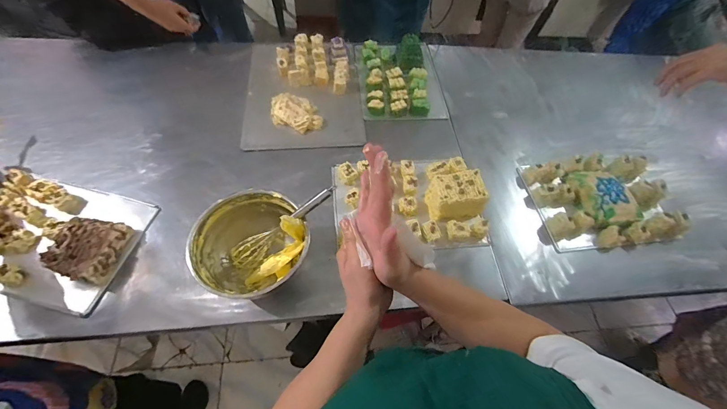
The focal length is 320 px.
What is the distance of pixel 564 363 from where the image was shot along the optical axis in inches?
12.72

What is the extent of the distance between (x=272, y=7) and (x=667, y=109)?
2444mm

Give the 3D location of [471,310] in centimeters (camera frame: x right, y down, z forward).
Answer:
(13.0, 12.7, 38.6)

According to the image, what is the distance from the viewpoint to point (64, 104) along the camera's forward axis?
91.9 centimetres

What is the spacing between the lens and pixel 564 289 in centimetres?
68.0

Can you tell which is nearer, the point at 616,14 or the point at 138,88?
the point at 138,88

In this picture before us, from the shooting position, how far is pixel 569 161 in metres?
0.862

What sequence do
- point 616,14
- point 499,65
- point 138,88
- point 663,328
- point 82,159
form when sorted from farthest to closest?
1. point 616,14
2. point 663,328
3. point 499,65
4. point 138,88
5. point 82,159

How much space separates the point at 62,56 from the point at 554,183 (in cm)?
151.6

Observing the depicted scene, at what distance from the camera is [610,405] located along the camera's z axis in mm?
249

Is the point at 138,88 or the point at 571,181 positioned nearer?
the point at 571,181

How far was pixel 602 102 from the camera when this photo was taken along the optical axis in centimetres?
100.2

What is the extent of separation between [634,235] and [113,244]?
1162mm

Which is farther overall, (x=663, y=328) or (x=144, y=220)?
(x=663, y=328)

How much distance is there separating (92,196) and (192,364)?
830 millimetres

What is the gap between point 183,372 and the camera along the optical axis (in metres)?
1.236

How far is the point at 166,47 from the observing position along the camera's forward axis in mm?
1059

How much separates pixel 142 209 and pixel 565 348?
0.831 m

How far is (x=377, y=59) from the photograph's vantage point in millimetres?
1039

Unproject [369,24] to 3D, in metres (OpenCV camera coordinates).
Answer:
(0.026, -0.722, 1.292)

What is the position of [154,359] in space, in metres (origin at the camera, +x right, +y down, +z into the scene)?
(-0.817, 0.605, 1.255)

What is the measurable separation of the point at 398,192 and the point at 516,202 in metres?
0.311

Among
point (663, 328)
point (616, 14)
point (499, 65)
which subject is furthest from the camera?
point (616, 14)
